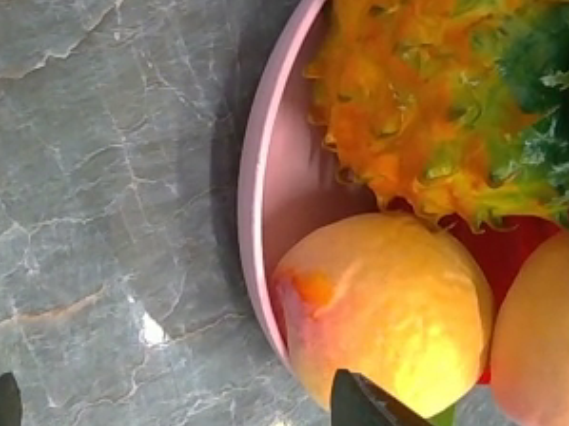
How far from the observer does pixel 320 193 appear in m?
0.30

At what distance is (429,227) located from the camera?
26.4 centimetres

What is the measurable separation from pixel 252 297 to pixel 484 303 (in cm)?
7.8

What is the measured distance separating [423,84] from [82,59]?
0.10 metres

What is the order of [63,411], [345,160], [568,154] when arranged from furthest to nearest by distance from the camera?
[345,160], [63,411], [568,154]

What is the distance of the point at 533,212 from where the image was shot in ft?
0.77

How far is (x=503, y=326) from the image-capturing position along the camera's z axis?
25.5cm

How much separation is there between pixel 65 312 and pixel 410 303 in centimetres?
11.0

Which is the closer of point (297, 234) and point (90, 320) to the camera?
point (90, 320)

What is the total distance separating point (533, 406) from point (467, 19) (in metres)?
0.12

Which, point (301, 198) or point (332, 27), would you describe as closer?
point (332, 27)

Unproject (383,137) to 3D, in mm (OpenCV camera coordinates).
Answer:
(29, -22, 238)

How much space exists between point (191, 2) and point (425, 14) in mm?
75

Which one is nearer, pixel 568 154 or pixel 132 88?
pixel 568 154

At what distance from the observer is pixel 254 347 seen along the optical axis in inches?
11.81

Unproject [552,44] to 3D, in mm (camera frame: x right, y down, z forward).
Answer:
(67, -42, 207)

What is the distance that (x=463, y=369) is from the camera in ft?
0.83

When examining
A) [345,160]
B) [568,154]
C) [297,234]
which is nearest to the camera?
[568,154]

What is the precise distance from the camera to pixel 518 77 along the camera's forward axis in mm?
208

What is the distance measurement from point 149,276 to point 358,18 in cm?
10.7

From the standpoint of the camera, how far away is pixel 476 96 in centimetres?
21.4

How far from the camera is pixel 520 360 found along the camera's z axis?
0.807 feet

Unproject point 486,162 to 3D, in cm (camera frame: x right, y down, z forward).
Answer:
(5.5, -1.3, 21.9)
